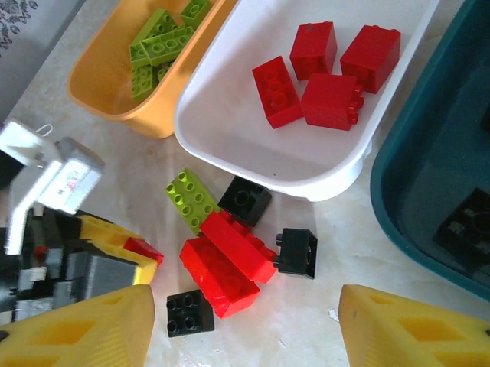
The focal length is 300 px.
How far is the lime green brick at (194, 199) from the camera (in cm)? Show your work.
Real span ≈ 3.3 cm
Edges: (179, 212), (207, 189)
Apparent span = √((207 − 179)² + (212 − 189)²) = 36 px
Depth = focal length × real span / apparent span = 300 × 3.3 / 36 = 27.5 cm
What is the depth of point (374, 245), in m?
0.22
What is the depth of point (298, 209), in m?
0.25
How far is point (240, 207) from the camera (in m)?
0.25
